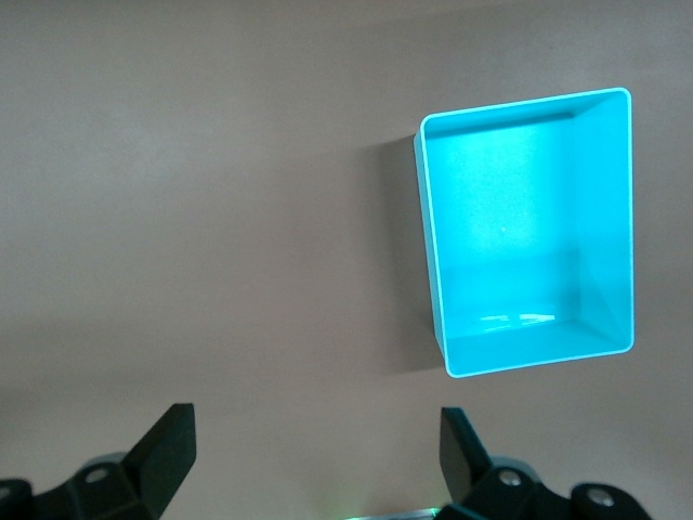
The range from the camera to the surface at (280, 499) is 26.3 inches.
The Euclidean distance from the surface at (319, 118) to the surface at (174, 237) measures 10.3 inches.
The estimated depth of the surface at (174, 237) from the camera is 23.1 inches.
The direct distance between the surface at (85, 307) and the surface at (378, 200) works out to 17.7 inches.
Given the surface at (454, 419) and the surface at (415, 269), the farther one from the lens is the surface at (415, 269).
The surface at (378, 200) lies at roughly 23.0 inches from the camera.
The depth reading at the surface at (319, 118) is 22.1 inches.
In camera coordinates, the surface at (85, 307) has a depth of 23.6 inches.
